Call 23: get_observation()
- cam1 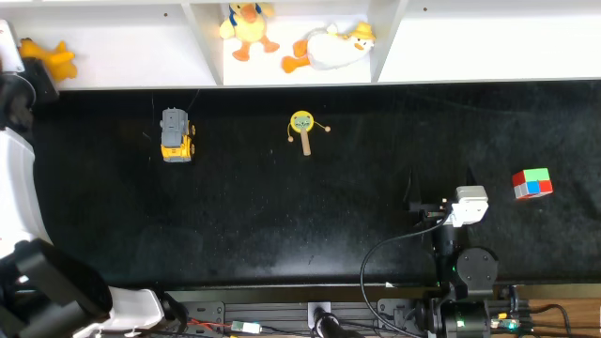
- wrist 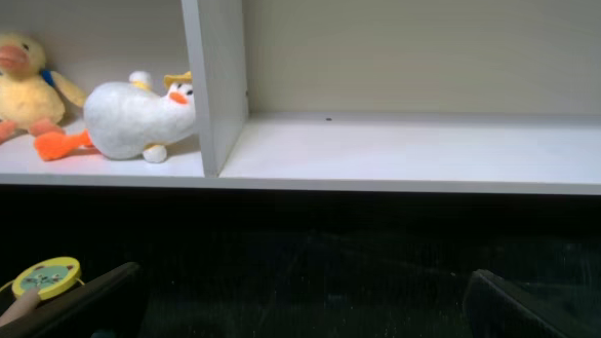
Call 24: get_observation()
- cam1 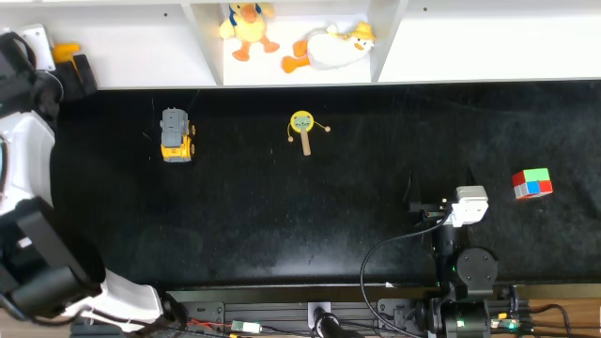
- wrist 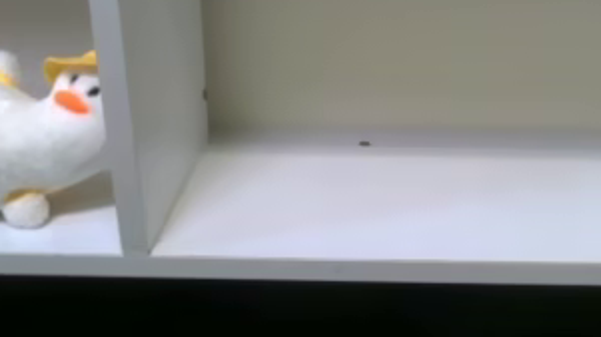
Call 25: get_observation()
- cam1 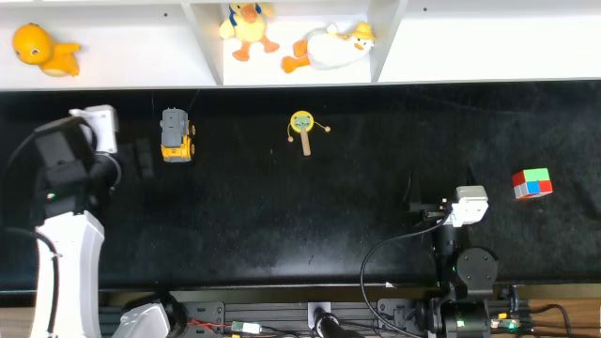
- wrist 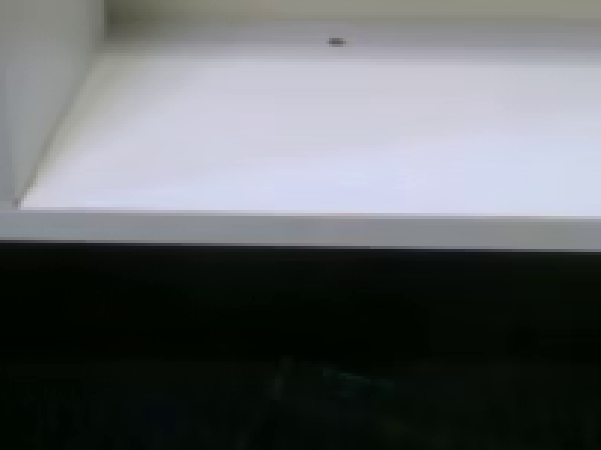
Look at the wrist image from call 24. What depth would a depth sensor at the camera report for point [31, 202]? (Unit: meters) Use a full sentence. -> The distance between the lens and point [31, 202] is 0.339 m.
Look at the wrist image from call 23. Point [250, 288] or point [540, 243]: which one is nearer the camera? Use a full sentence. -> Of point [250, 288] and point [540, 243], the shallower in depth is point [250, 288].
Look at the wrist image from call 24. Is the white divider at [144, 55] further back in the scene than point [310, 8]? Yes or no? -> no
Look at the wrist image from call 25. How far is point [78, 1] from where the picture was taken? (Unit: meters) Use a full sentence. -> The camera is separated from point [78, 1] by 0.395 m.
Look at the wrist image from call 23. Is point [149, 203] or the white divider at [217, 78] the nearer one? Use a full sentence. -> Weighing point [149, 203] against the white divider at [217, 78] for camera distance, the nearer is the white divider at [217, 78].
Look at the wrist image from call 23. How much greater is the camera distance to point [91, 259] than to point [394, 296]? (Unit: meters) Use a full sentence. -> The distance from the camera to point [91, 259] exceeds that to point [394, 296] by 0.047 m.
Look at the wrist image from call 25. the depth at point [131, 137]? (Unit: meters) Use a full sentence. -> From the lens, point [131, 137] is about 0.362 m away.
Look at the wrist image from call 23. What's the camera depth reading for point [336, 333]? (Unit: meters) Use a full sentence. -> From the lens, point [336, 333] is about 0.271 m away.
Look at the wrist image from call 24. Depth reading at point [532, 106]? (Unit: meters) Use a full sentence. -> Looking through the camera, point [532, 106] is about 0.468 m away.
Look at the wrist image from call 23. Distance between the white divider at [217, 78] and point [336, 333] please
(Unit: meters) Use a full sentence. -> The distance separating the white divider at [217, 78] and point [336, 333] is roughly 0.247 m.
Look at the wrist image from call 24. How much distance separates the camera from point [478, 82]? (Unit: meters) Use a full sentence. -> Point [478, 82] sits 0.463 m from the camera.
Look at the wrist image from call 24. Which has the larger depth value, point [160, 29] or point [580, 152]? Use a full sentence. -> Comparing point [160, 29] with point [580, 152], the object at greater depth is point [580, 152].
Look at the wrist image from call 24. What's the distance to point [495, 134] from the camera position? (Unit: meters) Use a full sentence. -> The camera sees point [495, 134] at a depth of 0.469 m.
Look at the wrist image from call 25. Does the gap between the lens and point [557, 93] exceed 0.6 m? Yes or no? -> no
